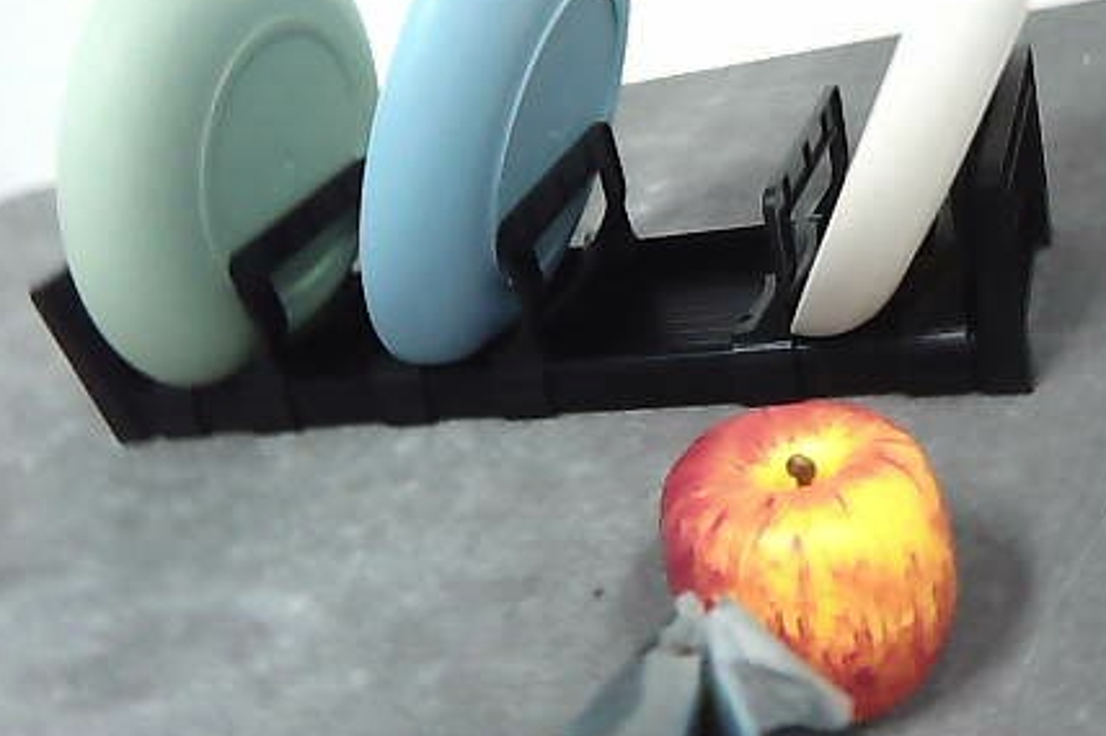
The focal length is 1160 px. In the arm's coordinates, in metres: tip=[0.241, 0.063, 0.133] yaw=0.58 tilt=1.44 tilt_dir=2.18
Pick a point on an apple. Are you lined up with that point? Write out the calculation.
Apple: pixel (812, 546)
Going straight down, the gripper lands: below the image
Offset right in the image ~ 0.009 m
Offset up in the image ~ 0.098 m
Image right, in the arm's axes = (cos(yaw), sin(yaw)) = (cos(0.58), sin(0.58)) = (0.836, 0.548)
Image up, in the arm's axes = (-sin(yaw), cos(yaw)) = (-0.548, 0.836)
Move = offset right * image right + offset up * image up = 0.009 * (0.836, 0.548) + 0.098 * (-0.548, 0.836) = (-0.046, 0.087) m
Goal = tip + move = (0.241, 0.063) + (-0.046, 0.087) = (0.195, 0.150) m
Length of the move = sqrt((-0.046)**2 + 0.087**2) = 0.098 m
Lined up (within 0.02 m)? 0.098 >= 0.02, so no
